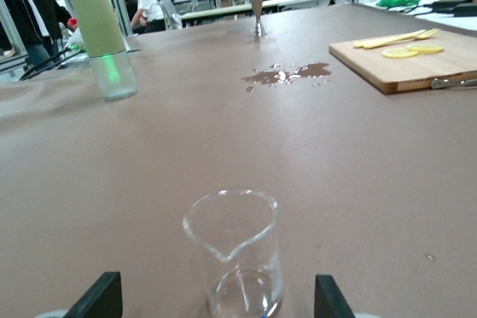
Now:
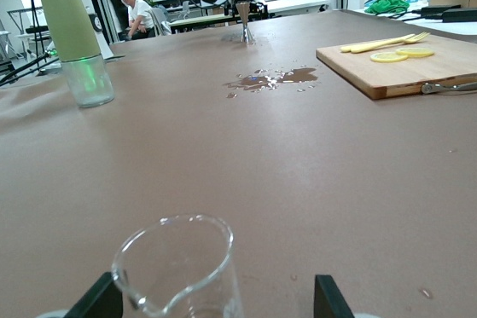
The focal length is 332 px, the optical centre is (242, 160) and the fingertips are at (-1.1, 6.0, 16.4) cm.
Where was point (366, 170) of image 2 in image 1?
[378, 158]
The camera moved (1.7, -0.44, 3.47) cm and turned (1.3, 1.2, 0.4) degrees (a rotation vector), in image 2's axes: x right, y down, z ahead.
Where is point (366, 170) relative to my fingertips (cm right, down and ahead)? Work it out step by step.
Match in image 1: (378, 158)
Lens distortion: small
Corrected for the turn = (378, 158) rotated by (-1.3, -1.2, -0.4) degrees = (370, 165)
Parallax in y = 165 − 170 = -5 px, too small to triangulate
Depth by eye ≈ 27.4 cm
Right of the camera = (x − centre x) × depth / focal length = (366 − 242) × 27.4 / 332 = 10.2 cm
Down from the camera = (y − centre y) × depth / focal length = (170 − 160) × 27.4 / 332 = 0.8 cm
From the fingertips = (right, down, depth) − fingertips = (10.2, 0.8, 27.4) − (-1.1, 6.0, 16.4) = (11.3, -5.2, 11.0) cm
Between the fingers? no
